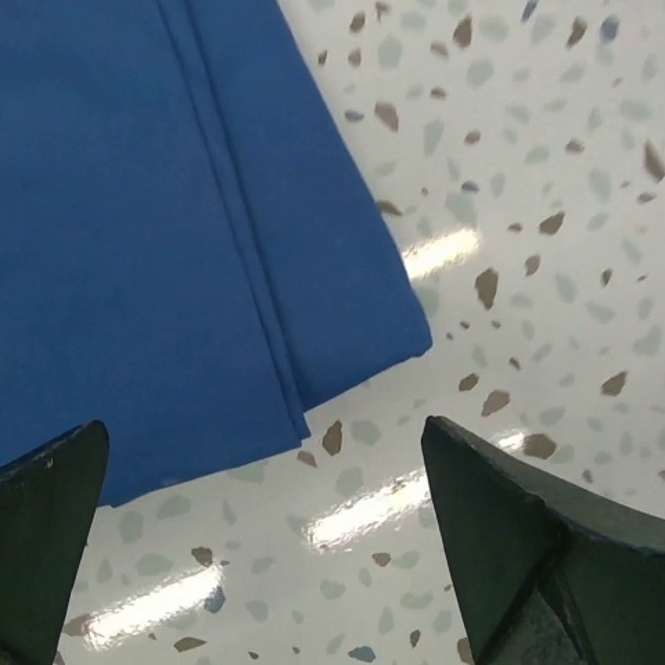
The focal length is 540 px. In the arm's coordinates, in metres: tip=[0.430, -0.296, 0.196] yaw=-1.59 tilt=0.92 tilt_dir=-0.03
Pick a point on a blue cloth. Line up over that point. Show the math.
Blue cloth: pixel (112, 220)
Going straight down, the gripper lands at: (272, 405)
Offset right in the image ~ -0.083 m
Offset up in the image ~ 0.093 m
Image right, in the arm's axes = (cos(yaw), sin(yaw)) = (cos(-1.59), sin(-1.59)) = (-0.019, -1.000)
Image up, in the arm's axes = (-sin(yaw), cos(yaw)) = (1.000, -0.019)
Move = offset right * image right + offset up * image up = -0.083 * (-0.019, -1.000) + 0.093 * (1.000, -0.019) = (0.095, 0.081) m
Target = tip + move = (0.430, -0.296) + (0.095, 0.081) = (0.525, -0.215) m
Distance to move = sqrt(0.095**2 + 0.081**2) = 0.125 m
Lined up already (within 0.02 m)? 0.125 >= 0.02, so no
